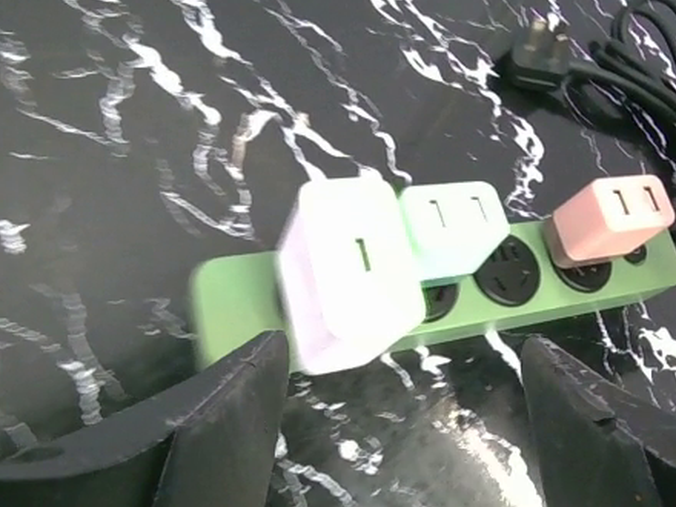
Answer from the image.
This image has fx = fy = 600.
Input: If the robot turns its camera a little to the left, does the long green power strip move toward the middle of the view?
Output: yes
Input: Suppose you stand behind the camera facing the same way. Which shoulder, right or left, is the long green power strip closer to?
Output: left
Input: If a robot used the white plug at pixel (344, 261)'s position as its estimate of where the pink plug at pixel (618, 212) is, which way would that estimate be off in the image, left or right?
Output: left
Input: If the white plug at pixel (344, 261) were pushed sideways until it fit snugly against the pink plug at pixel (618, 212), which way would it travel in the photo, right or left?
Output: right
